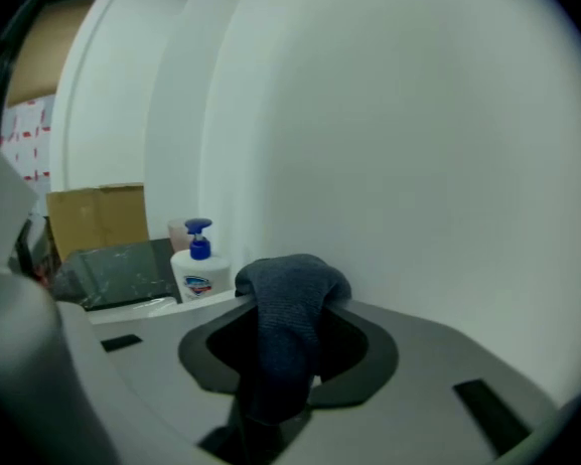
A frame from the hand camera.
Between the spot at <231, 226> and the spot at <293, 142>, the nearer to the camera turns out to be the spot at <293, 142>.
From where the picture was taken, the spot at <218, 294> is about 22.1 centimeters away.
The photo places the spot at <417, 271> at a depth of 8.9 centimeters.
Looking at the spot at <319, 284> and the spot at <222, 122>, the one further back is the spot at <222, 122>.
